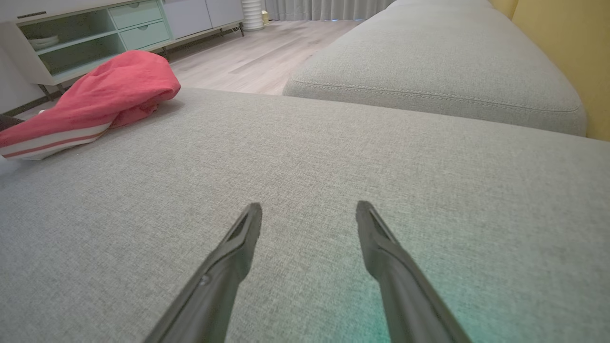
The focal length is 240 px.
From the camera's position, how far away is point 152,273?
13.0cm

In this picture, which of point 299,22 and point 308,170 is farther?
point 299,22

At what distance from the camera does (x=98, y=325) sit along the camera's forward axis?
0.370ft

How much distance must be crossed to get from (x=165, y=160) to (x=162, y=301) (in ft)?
0.452

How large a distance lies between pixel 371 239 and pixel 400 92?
0.404 meters

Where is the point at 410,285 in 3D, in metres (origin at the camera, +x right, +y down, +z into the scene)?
(0.030, 0.027, 0.067)

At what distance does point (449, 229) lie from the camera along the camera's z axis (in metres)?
0.131

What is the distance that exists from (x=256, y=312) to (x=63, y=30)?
8.053 ft

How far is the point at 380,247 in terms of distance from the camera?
0.081 meters

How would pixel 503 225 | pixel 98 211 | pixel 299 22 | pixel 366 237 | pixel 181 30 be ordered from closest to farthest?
1. pixel 366 237
2. pixel 503 225
3. pixel 98 211
4. pixel 181 30
5. pixel 299 22

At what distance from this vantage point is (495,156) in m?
0.182

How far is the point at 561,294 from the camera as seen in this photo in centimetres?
10.0

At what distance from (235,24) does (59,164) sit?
298.8cm

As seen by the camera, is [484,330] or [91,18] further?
[91,18]

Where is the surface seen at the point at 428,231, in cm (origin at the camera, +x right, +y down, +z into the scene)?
(6.9, 2.3, 13.1)

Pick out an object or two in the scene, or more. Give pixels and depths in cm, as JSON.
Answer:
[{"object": "garment", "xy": [109, 95], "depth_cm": 26.5}]

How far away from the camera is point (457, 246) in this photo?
0.123 meters

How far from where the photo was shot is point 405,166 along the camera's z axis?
0.176 meters
